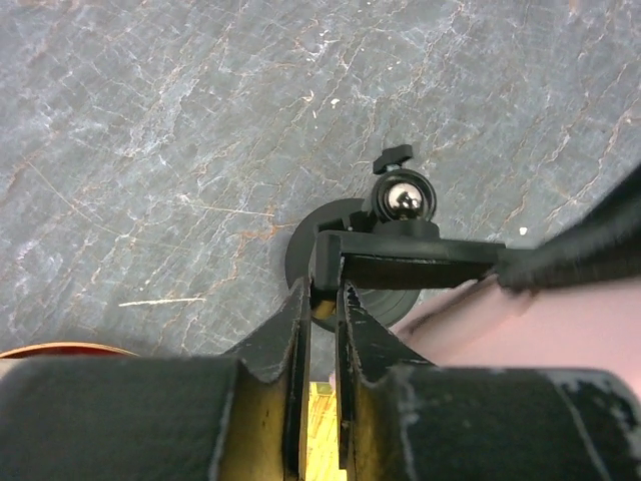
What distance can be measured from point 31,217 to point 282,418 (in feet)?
1.18

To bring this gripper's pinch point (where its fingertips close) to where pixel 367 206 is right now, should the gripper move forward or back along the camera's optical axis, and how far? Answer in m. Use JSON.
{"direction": "forward", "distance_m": 0.018}

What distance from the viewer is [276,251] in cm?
32.9

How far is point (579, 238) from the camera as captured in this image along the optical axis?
9.1 cm

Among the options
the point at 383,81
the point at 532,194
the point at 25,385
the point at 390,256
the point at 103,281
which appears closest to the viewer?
the point at 25,385

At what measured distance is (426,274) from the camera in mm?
154

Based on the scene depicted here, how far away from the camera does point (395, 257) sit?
0.461 ft

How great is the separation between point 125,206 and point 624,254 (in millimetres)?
348

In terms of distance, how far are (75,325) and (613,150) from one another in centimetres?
49.2

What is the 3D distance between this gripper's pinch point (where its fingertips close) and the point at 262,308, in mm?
179

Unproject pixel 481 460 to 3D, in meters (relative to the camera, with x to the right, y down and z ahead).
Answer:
(0.012, 0.017, 0.030)

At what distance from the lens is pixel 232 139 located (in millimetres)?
352

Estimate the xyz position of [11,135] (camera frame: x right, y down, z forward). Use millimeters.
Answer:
(-282, -95, 348)

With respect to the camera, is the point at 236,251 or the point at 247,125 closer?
the point at 236,251

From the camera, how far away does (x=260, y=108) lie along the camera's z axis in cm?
36.0

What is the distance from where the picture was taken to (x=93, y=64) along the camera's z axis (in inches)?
14.43

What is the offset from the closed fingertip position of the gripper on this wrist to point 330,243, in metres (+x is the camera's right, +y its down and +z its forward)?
(0.003, -0.018, -0.014)

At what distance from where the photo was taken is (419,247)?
0.14 metres

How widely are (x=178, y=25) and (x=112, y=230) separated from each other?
0.21 metres

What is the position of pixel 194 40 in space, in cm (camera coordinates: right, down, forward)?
(-12.7, -19.4, 37.5)

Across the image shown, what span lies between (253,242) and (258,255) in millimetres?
12

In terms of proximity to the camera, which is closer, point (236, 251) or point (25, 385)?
point (25, 385)

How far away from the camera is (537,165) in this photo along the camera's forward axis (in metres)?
0.35

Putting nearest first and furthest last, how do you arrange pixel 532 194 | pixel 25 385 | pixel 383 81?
1. pixel 25 385
2. pixel 532 194
3. pixel 383 81

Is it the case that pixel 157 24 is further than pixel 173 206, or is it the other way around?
pixel 157 24

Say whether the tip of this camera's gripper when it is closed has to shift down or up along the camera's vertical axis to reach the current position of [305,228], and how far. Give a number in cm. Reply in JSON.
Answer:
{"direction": "up", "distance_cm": 3.0}

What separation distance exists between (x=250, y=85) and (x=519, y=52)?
263mm
